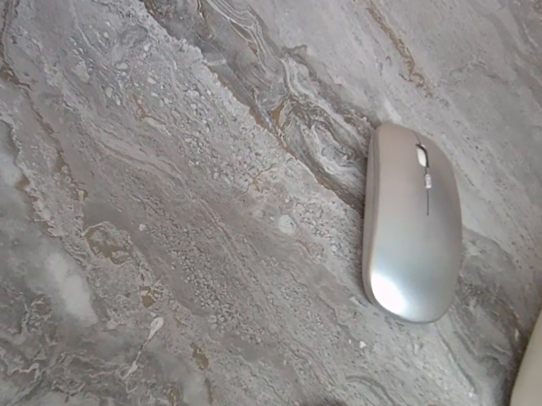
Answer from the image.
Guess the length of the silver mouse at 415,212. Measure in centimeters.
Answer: About 10.3 cm.
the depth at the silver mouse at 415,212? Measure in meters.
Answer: About 0.241 m.
